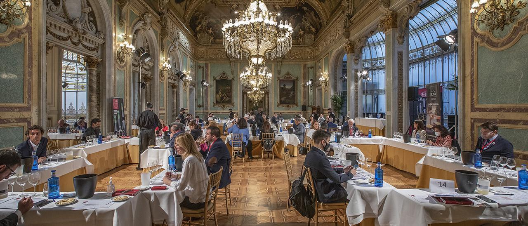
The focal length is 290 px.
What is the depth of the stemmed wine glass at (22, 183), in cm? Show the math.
Endpoints: (25, 173), (20, 197)
True span ≈ 22.7 cm
Span in the image = √((25 - 20)² + (197 - 173)²) = 25 px
Depth = focal length × true span / span in the image = 290 × 22.7 / 25 = 263.3 cm
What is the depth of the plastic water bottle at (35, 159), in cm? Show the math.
Endpoints: (36, 150), (34, 170)
True span ≈ 27.8 cm
Span in the image = √((36 - 34)² + (170 - 150)²) = 20 px
Depth = focal length × true span / span in the image = 290 × 27.8 / 20 = 403.1 cm
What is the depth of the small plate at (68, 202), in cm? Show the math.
Endpoints: (55, 203), (78, 200)
True span ≈ 20.6 cm
Span in the image = √((78 - 55)² + (203 - 200)²) = 23 px
Depth = focal length × true span / span in the image = 290 × 20.6 / 23 = 259.7 cm
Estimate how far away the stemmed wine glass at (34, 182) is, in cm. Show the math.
Endpoints: (40, 173), (33, 194)
True span ≈ 21.6 cm
Span in the image = √((40 - 33)² + (194 - 173)²) = 22 px
Depth = focal length × true span / span in the image = 290 × 21.6 / 22 = 284.7 cm
